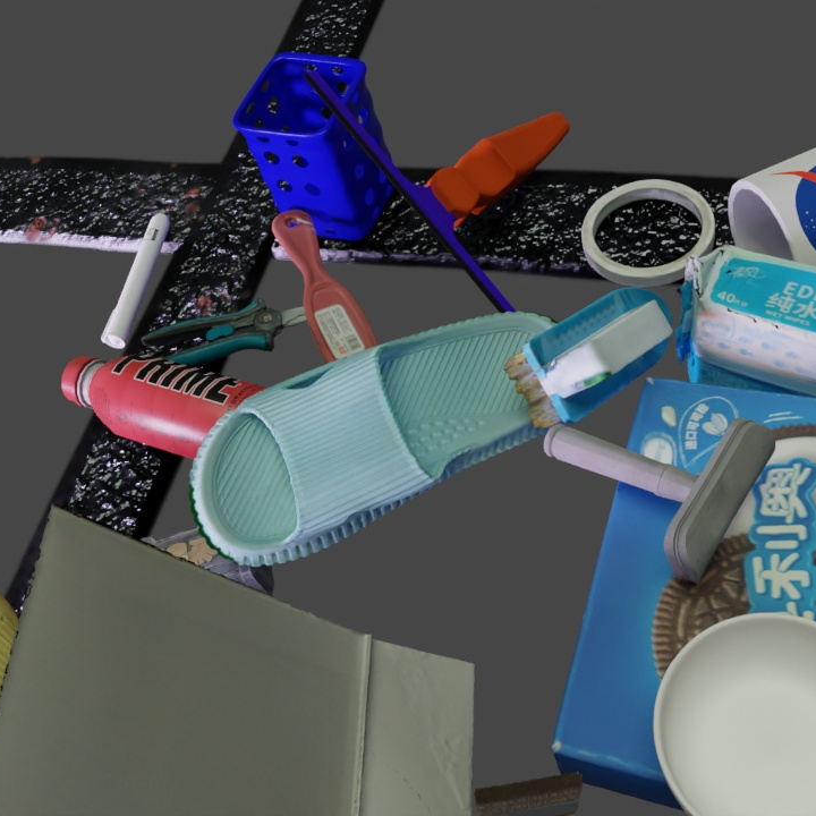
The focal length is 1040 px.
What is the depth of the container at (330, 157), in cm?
80.4
